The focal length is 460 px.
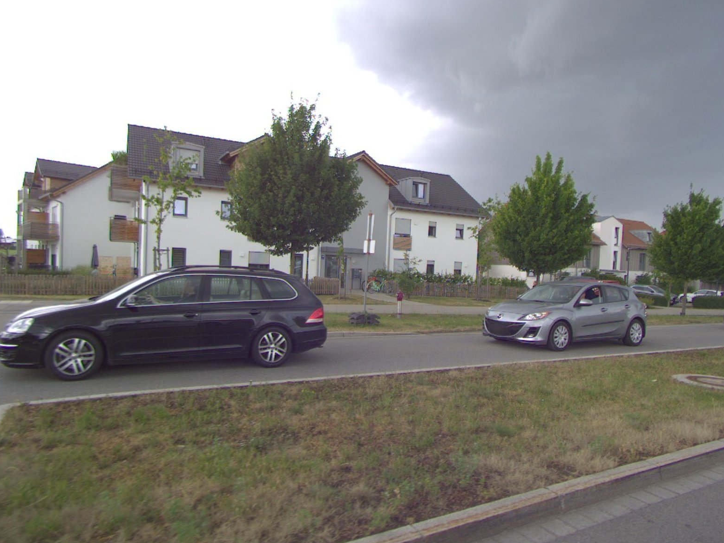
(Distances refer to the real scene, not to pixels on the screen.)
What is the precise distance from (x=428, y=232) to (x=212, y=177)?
54.4 feet

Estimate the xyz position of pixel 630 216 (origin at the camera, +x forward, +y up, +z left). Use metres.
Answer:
(69.20, 7.84, -39.68)

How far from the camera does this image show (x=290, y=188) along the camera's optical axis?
44.3 feet

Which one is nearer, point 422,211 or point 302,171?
point 302,171

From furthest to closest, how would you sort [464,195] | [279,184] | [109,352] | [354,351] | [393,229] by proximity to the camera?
1. [464,195]
2. [393,229]
3. [279,184]
4. [354,351]
5. [109,352]

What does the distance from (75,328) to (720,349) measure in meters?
11.6

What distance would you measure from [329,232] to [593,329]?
28.8 ft

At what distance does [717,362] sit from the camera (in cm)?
820

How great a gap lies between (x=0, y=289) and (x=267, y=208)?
1134 centimetres

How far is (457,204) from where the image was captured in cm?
3671

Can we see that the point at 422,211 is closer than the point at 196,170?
No

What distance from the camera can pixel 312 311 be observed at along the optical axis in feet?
23.8

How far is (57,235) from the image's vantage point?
3376 centimetres

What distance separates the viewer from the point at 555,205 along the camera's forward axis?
1965cm

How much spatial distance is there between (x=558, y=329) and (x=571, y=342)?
1010mm

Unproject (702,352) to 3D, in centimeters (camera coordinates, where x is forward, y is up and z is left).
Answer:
(906, -151, -659)

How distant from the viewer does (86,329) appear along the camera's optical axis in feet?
18.6

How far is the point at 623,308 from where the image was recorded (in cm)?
1088

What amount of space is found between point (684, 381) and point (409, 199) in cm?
2842

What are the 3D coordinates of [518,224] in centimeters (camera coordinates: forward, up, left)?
(1982, 193, -667)

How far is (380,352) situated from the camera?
8081 millimetres

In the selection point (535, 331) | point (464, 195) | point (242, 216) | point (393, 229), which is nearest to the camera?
point (535, 331)

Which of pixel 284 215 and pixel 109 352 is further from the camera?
pixel 284 215
